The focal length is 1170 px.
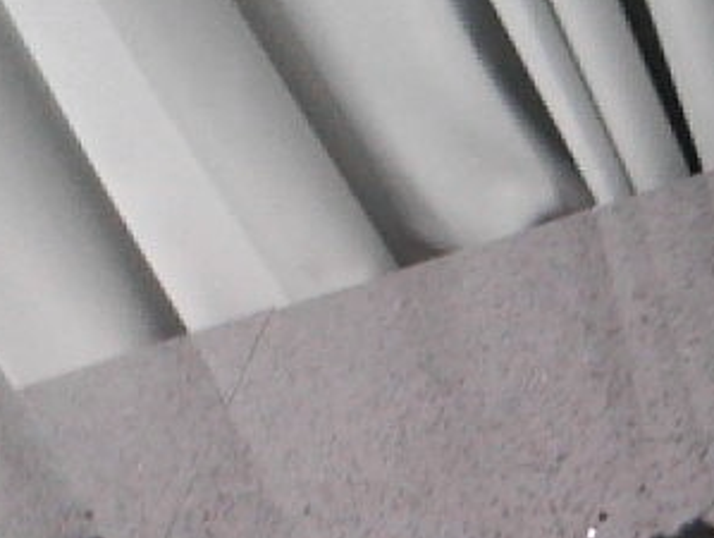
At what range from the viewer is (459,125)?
637 mm

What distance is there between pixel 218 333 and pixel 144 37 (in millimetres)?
164

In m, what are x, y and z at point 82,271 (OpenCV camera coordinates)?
(-0.158, 0.002, 0.678)

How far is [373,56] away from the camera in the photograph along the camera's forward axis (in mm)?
630

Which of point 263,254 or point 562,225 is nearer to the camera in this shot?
point 562,225

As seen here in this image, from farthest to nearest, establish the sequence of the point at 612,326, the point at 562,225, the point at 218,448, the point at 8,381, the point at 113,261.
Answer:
the point at 8,381
the point at 113,261
the point at 562,225
the point at 218,448
the point at 612,326

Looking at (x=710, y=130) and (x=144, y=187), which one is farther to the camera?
(x=144, y=187)

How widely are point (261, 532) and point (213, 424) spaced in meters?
0.11

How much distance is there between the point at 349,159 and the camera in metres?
0.66

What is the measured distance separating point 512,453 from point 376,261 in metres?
0.24

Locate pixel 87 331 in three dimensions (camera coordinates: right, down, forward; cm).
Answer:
(-15.7, 3.6, 68.9)

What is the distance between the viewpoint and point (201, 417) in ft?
1.84

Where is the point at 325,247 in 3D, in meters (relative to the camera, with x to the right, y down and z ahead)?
(-0.017, -0.012, 0.638)

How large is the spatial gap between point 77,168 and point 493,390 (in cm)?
31.3

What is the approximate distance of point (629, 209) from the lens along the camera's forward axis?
0.57 metres

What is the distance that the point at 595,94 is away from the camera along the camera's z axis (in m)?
0.60

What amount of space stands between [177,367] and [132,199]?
96 millimetres

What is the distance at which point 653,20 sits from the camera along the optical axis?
589mm

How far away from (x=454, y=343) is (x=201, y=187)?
0.18 m

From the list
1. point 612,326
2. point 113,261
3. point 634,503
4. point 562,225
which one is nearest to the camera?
point 634,503

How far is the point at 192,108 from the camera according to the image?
608 millimetres

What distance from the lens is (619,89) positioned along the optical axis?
590mm
